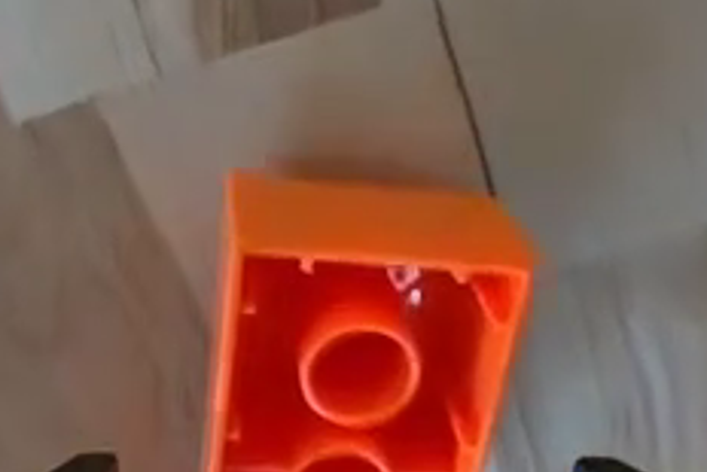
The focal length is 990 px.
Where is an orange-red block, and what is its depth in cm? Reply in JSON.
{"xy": [376, 275], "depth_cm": 10.7}
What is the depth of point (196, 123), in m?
0.12
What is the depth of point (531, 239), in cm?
12.6
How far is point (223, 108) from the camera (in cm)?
11.5
